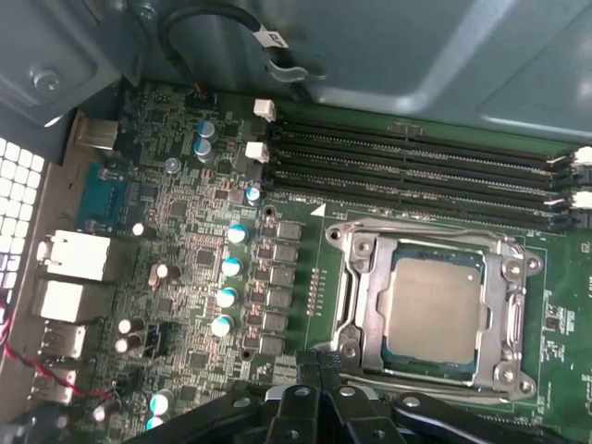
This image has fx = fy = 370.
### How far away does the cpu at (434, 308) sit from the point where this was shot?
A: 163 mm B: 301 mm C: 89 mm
A: 163 mm

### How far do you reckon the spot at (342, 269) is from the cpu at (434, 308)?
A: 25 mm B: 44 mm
B: 44 mm

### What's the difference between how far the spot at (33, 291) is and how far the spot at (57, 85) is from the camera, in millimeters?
26 mm.

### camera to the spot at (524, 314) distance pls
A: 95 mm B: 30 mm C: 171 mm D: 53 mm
C: 171 mm

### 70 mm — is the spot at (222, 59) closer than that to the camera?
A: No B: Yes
A: No

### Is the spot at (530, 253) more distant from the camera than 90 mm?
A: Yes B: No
A: Yes

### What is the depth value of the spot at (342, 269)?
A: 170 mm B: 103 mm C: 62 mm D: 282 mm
A: 170 mm

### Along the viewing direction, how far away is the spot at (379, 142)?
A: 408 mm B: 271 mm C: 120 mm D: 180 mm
D: 180 mm

